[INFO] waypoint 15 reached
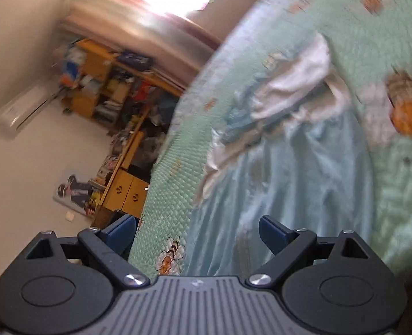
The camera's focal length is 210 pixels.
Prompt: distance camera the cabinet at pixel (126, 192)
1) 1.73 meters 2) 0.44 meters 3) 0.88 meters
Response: 1) 1.73 meters

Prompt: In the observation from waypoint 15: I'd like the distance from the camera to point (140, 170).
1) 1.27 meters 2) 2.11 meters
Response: 2) 2.11 meters

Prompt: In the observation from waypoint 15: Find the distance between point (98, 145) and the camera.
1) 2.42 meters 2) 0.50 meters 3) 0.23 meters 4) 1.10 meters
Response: 1) 2.42 meters

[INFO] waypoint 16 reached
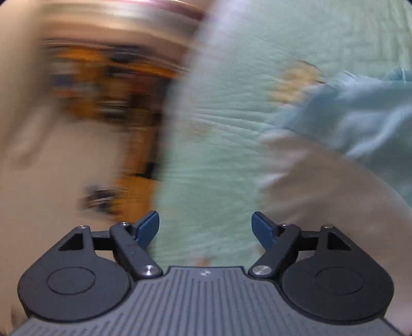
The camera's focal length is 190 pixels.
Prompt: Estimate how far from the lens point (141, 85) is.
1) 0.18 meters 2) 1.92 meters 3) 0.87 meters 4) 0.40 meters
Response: 2) 1.92 meters

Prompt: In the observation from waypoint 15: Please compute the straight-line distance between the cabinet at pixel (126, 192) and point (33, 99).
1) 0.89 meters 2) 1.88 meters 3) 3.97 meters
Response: 2) 1.88 meters

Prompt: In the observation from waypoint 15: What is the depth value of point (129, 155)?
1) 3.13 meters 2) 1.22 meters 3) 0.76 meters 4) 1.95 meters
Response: 4) 1.95 meters

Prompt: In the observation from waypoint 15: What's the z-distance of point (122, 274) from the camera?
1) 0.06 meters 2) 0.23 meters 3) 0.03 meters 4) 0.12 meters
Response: 1) 0.06 meters

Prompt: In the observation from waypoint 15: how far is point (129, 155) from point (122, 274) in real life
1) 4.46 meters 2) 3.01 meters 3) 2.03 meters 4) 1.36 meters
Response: 3) 2.03 meters

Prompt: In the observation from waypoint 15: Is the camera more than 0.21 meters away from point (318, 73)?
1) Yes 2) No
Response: 1) Yes

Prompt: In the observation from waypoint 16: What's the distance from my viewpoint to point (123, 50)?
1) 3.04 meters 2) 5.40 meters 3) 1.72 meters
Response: 3) 1.72 meters

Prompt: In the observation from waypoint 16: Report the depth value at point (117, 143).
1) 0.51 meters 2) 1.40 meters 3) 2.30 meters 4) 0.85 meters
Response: 3) 2.30 meters

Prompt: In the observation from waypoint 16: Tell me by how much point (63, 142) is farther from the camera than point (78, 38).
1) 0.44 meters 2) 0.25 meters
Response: 1) 0.44 meters

